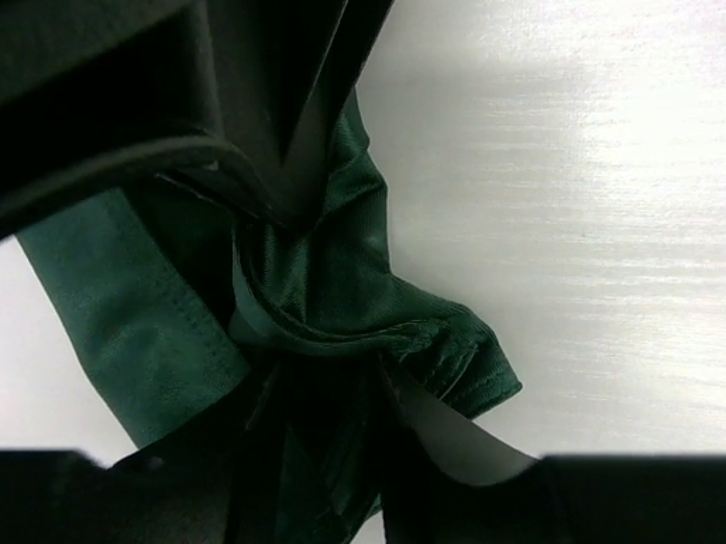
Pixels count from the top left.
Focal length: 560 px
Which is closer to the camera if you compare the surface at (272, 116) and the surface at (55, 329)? The surface at (272, 116).
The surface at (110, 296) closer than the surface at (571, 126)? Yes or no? No.
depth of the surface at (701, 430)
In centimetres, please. ~13.7 cm.
